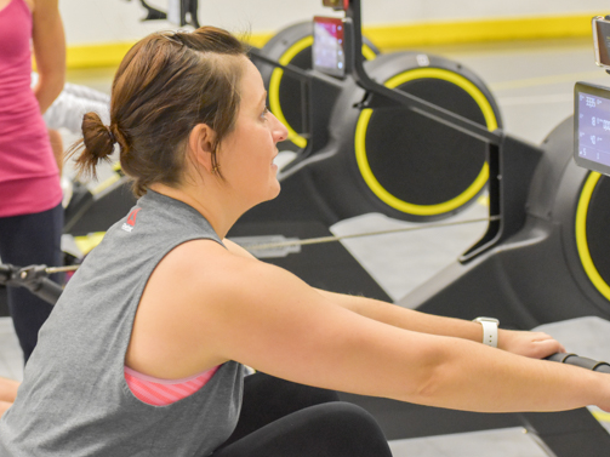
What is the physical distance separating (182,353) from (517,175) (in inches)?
116

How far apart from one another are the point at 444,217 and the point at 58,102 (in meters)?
1.73

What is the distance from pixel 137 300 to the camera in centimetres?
229

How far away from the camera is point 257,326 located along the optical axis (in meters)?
2.21

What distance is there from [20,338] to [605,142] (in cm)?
191

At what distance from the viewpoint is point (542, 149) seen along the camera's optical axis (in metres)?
5.05

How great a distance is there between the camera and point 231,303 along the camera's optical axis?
2.19 metres

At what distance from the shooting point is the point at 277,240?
23.4 ft

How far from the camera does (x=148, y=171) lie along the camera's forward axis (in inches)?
99.1

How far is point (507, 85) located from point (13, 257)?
449 inches

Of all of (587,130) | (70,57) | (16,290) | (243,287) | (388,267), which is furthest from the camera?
(70,57)

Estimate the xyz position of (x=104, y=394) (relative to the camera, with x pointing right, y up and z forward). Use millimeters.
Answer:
(-260, -216, 2287)

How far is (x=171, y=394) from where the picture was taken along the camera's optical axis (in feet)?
7.62

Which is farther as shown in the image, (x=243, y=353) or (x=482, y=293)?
(x=482, y=293)

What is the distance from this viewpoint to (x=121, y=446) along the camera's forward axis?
232cm

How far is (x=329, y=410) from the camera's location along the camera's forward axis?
2612 millimetres

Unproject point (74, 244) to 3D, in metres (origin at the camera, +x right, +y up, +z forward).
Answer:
(-1.08, -0.07, 8.28)

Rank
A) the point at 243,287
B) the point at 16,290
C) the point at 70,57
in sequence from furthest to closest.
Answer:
the point at 70,57, the point at 16,290, the point at 243,287

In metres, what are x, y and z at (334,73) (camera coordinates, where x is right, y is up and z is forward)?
(0.11, 0.57, 6.46)

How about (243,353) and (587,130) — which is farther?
(587,130)

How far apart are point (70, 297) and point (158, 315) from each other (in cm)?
29

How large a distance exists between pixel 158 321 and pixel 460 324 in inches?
41.6

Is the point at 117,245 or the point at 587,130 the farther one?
the point at 587,130
